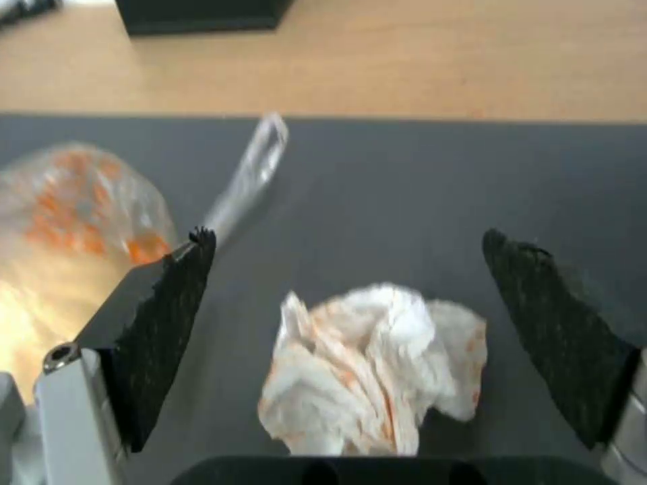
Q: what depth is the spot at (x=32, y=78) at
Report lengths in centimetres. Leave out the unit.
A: 34.4
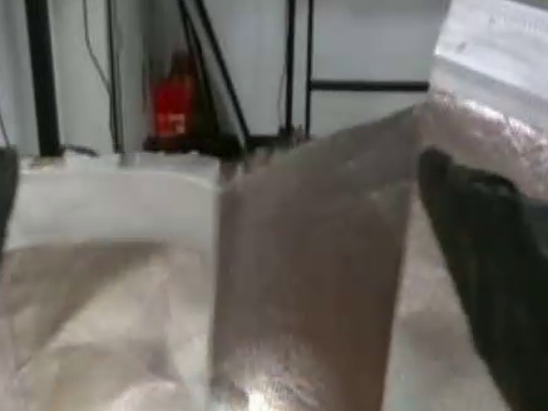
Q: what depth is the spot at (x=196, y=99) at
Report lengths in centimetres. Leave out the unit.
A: 287.7
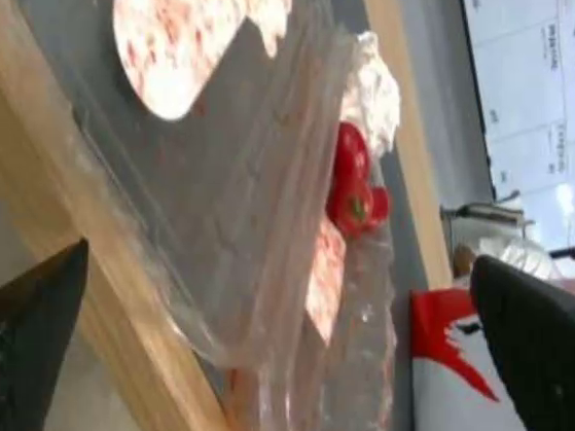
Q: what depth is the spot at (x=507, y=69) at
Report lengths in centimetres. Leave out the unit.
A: 293.7
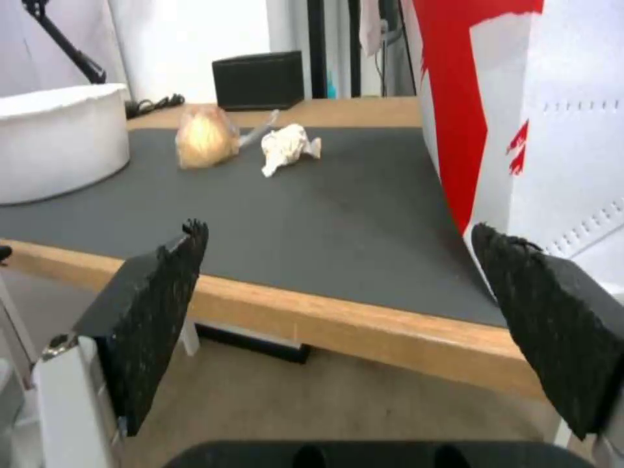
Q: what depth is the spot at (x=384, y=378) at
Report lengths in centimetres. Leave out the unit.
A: 116.0
